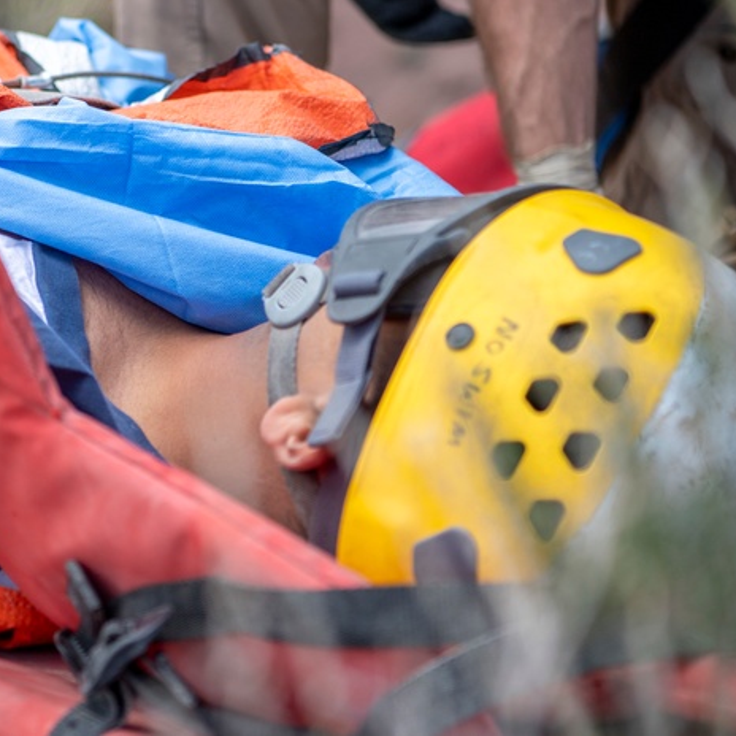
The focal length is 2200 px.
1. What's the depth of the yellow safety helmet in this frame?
1065mm
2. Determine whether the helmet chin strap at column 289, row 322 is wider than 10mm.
Yes
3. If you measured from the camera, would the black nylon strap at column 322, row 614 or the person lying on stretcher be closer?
The black nylon strap
